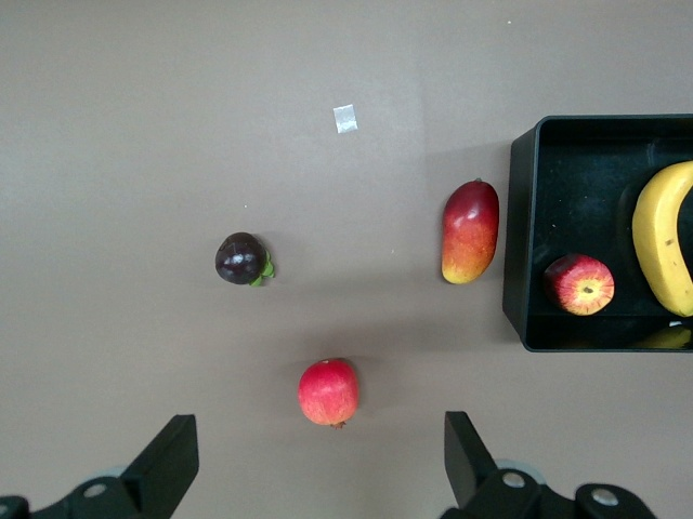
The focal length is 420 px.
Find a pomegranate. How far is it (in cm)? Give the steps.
Position in the image: (327, 393)
Opposite edges: (328, 360), (328, 425)
Size in the image = 425 - 360 = 65 px
Actual size ≈ 7.7 cm
Distance from the camera = focal length × actual size / size in the image = 420 × 7.7 / 65 = 49.8 cm
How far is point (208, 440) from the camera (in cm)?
59.2
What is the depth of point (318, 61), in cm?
48.9
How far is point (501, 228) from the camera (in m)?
0.519
